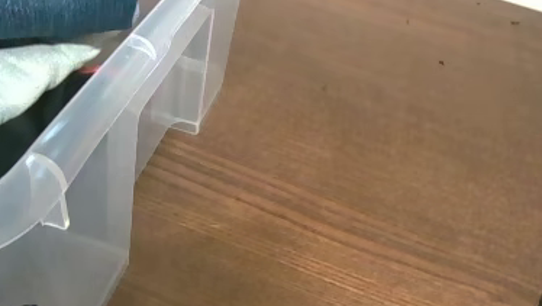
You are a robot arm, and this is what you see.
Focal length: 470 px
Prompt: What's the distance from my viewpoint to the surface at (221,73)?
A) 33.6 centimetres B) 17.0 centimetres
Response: A)

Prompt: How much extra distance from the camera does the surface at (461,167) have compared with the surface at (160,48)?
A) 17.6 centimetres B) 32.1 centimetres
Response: A)

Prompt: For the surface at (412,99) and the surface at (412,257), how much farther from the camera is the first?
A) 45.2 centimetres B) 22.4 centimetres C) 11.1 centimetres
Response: C)

